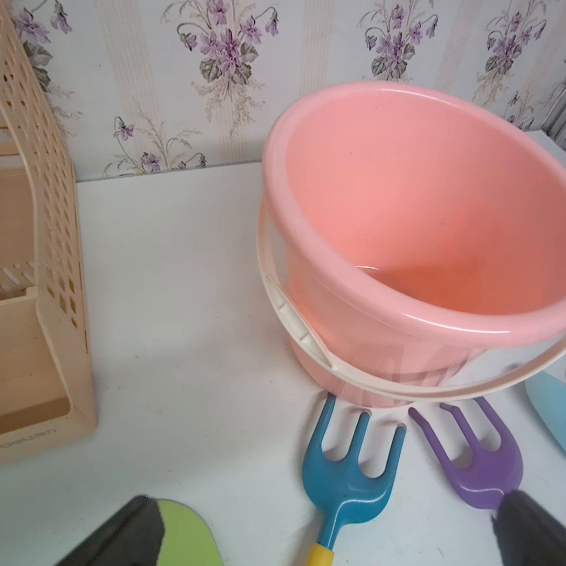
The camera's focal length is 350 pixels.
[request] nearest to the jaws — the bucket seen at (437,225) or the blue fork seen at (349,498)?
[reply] The blue fork.
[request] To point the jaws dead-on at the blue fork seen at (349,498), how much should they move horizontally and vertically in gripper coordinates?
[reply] Right: 0.014 m and down: 0.147 m.
